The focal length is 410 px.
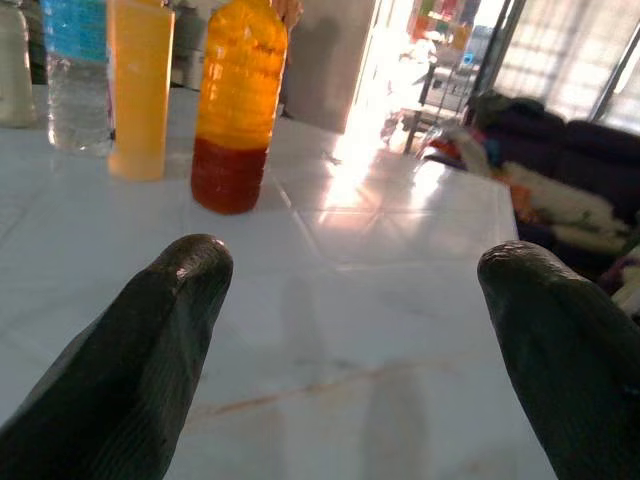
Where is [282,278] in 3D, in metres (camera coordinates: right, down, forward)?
(-0.026, 0.031, 0.281)

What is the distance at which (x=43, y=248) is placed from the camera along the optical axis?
0.814ft

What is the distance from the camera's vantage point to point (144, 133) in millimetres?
356

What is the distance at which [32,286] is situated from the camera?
0.216 metres

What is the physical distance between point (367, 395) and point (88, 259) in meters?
0.186

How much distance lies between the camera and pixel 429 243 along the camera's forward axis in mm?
407

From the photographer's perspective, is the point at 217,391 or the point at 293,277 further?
the point at 293,277

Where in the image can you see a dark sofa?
(580,170)

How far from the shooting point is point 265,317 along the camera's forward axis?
0.784 feet

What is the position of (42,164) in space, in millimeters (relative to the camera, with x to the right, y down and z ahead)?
(-250, -62, 360)

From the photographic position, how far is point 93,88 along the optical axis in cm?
37.6

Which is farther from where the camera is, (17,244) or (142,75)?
(142,75)

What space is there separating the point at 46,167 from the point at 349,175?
357 mm

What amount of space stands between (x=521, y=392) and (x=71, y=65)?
1.411 ft

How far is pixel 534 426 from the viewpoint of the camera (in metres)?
0.080

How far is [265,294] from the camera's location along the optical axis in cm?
25.9

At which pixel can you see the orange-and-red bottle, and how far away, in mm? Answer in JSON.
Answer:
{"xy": [238, 105], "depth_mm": 318}

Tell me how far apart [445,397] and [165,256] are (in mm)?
183

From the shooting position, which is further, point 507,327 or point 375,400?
point 375,400
